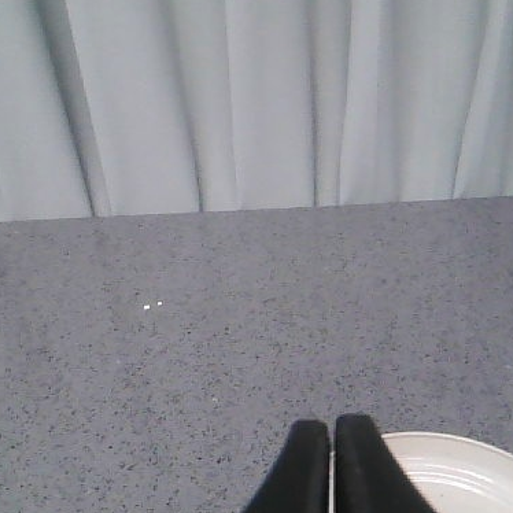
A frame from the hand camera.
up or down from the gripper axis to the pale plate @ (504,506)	down
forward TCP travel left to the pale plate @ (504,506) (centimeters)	23.7
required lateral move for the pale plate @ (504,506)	right
